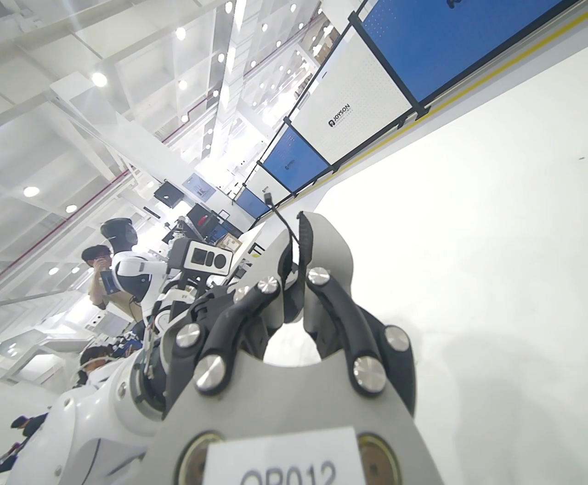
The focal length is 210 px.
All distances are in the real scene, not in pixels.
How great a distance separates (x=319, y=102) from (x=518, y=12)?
4.878ft

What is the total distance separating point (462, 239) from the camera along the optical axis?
230 millimetres

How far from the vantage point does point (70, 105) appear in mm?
2598

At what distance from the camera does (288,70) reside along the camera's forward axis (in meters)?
5.32

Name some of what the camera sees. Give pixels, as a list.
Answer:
- zip tie (278, 213)

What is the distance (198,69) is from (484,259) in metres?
5.55

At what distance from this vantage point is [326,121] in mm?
2282

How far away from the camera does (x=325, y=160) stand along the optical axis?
8.718 ft

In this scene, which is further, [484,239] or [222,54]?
[222,54]

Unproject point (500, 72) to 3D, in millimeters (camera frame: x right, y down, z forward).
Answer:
(1265, -1014, 1333)

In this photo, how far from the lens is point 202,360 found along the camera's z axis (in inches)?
2.38

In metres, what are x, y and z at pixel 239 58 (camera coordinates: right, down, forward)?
(-1.456, -3.643, 4.390)

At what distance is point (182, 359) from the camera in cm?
6.5

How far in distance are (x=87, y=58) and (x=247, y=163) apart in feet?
10.06

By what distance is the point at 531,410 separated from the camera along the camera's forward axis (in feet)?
0.40

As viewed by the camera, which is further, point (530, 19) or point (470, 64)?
point (470, 64)

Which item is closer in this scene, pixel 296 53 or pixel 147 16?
pixel 147 16

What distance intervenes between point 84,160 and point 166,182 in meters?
1.88
